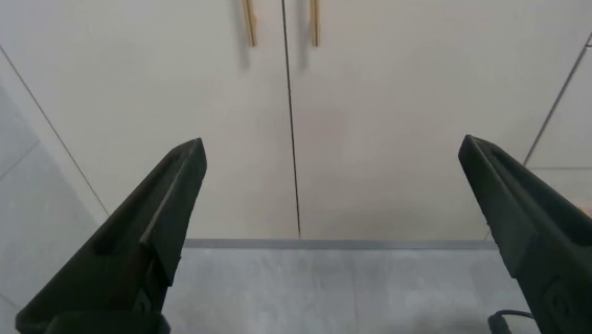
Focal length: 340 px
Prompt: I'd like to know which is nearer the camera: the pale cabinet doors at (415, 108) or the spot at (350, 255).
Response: the pale cabinet doors at (415, 108)

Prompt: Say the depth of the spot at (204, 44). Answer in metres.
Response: approximately 0.479 m

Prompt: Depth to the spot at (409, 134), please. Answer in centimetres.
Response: approximately 56.0 cm

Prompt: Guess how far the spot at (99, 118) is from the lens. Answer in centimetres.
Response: approximately 58.1 cm

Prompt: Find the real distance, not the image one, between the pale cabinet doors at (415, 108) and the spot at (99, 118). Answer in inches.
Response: approximately 20.4 in

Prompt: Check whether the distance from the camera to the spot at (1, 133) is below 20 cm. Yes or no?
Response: no

